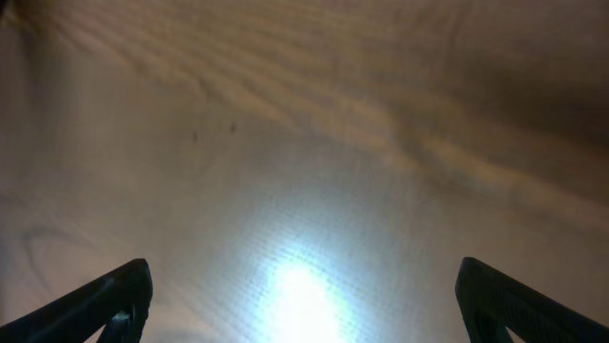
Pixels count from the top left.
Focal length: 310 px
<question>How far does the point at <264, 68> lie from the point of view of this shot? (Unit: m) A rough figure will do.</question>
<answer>0.24 m.</answer>
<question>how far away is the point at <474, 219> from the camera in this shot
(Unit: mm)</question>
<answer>188 mm.</answer>
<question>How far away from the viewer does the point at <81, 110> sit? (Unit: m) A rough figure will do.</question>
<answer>0.31 m.</answer>
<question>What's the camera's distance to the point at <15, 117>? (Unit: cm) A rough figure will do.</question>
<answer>35 cm.</answer>
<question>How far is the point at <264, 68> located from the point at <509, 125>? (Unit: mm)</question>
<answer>171 mm.</answer>
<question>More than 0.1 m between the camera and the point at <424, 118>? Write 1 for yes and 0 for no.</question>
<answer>1</answer>
